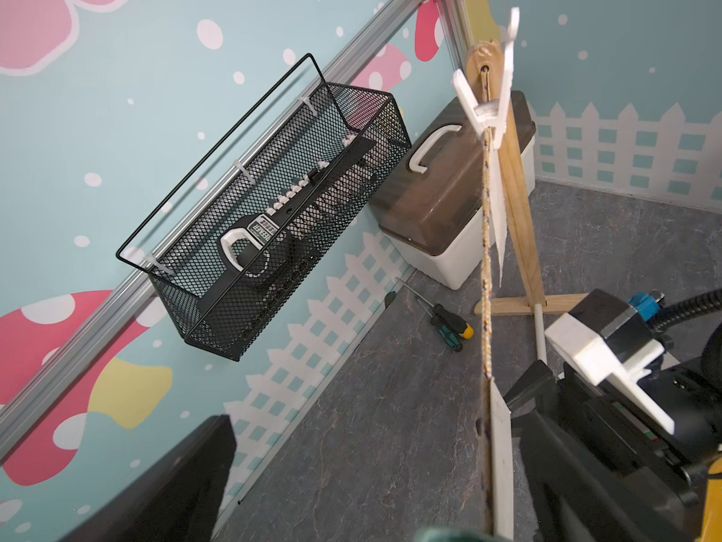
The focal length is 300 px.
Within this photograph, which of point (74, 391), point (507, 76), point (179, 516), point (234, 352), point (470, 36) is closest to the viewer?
point (179, 516)

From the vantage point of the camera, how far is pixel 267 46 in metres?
0.44

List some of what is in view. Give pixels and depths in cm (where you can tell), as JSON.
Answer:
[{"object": "screwdriver", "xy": [448, 333], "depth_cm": 58.6}, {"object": "white clothespin", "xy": [486, 107], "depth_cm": 18.3}, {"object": "string", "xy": [487, 234]}]

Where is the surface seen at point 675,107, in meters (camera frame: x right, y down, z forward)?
(0.492, -0.239, 0.443)

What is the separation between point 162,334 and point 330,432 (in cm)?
35.7

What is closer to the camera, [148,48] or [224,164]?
[148,48]

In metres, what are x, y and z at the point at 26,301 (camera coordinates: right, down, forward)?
(-0.405, 0.034, 0.389)

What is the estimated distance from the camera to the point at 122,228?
0.42 meters

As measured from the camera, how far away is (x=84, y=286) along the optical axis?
417 millimetres

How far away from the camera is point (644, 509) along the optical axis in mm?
60

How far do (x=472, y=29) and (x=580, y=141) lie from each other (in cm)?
30.4

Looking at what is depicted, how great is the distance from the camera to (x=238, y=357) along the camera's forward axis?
38.1cm

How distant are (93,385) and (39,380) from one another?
0.08m

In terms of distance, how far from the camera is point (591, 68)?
0.48 m

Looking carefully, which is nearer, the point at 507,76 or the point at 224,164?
the point at 507,76

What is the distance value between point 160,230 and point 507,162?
1.498 ft

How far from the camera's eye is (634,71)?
1.467ft

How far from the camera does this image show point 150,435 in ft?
1.76
